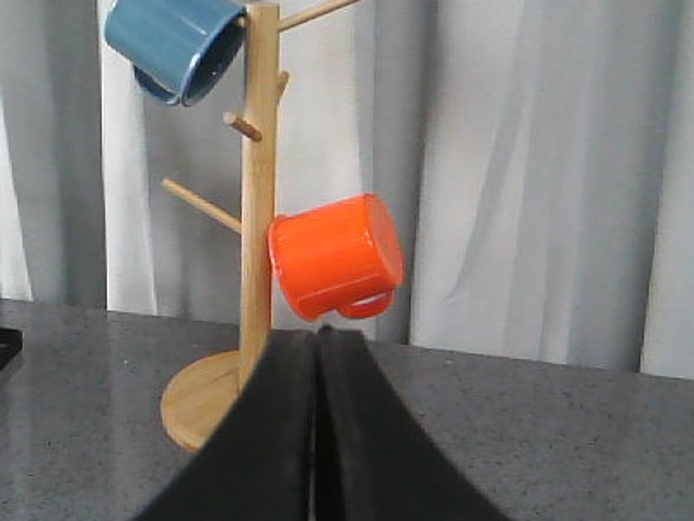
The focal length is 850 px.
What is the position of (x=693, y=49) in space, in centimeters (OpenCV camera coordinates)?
(24.2, -14.8, 59.8)

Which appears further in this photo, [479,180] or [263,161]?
[479,180]

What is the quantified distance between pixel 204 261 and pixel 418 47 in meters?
0.269

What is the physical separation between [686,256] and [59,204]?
524mm

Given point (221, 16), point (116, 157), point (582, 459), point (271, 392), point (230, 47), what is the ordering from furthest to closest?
point (116, 157)
point (582, 459)
point (230, 47)
point (221, 16)
point (271, 392)

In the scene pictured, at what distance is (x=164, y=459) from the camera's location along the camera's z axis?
57.0cm

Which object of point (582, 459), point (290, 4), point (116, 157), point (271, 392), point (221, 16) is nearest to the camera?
point (271, 392)

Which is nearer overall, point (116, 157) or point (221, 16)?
point (221, 16)

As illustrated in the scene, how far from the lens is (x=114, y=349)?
0.693 m

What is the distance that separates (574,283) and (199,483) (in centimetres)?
63.6

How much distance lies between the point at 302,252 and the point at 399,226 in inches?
6.93

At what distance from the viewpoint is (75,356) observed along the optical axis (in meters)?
0.682

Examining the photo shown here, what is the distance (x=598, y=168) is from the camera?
65.0 cm

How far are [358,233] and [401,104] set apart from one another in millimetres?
164

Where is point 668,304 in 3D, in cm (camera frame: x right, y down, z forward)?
(24.8, 3.3, 67.8)

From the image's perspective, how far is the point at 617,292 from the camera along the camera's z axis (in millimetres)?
701

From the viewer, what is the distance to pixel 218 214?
1.889ft

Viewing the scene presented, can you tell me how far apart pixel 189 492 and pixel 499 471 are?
530 mm

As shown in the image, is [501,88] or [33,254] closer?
[501,88]

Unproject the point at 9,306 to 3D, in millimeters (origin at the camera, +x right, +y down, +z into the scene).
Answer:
(-299, 40, 751)

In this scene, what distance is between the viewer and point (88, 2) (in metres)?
0.686

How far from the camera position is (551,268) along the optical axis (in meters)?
0.684

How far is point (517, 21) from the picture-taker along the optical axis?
599 millimetres
